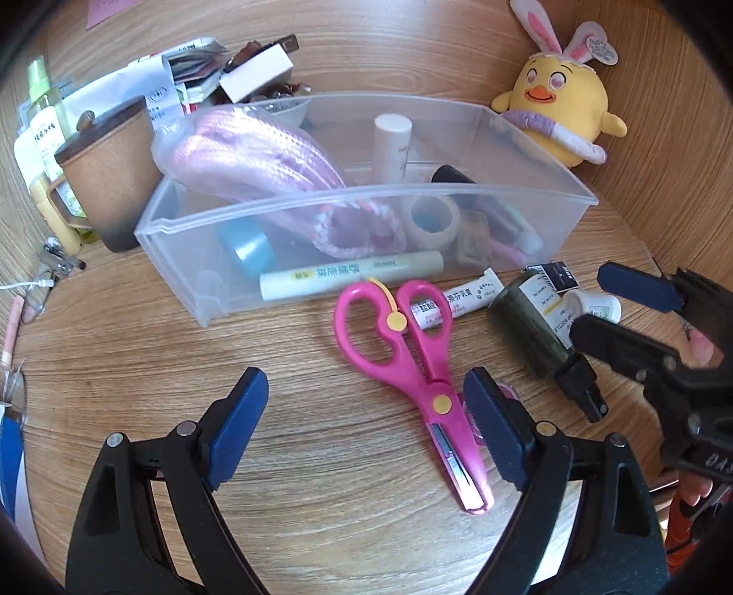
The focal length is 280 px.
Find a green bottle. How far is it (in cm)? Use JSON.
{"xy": [530, 315], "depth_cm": 12.4}
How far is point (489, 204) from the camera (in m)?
0.122
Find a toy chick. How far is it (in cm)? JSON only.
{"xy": [558, 100], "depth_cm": 22.0}
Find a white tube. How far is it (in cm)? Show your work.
Pixel: (413, 265)
Edge pixels: (260, 288), (442, 260)
Size in pixels = √((442 - 260)² + (288 - 260)²) = 184 px
Actual size ≈ 10.3 cm
Depth = focal length · actual size / size in pixels = 280 · 10.3 / 184 = 15.7 cm
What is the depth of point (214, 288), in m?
0.129
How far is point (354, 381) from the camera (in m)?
0.138
